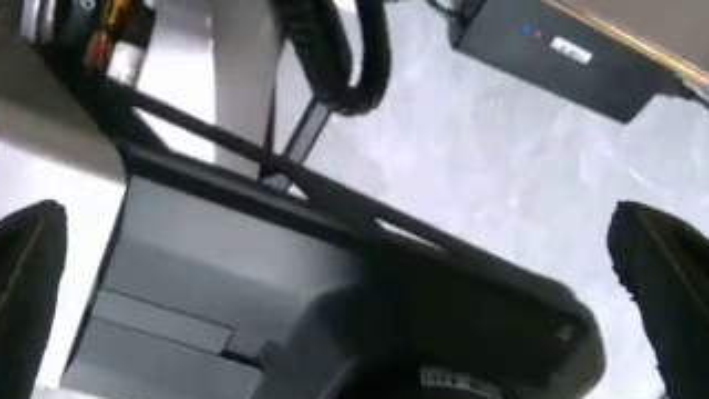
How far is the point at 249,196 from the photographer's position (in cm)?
26.3

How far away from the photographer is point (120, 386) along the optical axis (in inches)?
11.96

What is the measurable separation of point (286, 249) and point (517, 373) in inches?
4.42

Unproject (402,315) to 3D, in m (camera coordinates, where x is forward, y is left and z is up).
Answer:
(0.288, -0.018, -0.046)

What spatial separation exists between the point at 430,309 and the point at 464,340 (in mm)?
21

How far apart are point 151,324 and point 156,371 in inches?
1.07

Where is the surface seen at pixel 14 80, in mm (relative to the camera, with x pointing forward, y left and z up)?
(239, 115, 40)

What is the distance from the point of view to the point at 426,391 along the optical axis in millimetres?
289

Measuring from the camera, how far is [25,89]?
23.9 cm

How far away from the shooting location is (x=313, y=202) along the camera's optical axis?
27.8cm

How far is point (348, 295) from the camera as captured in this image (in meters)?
0.28

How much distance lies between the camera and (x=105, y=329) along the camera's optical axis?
28.4cm

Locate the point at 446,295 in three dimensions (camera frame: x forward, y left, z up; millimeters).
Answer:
(289, -36, -38)

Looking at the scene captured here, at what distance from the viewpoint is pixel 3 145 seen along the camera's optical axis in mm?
220

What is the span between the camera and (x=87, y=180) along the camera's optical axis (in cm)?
23.2
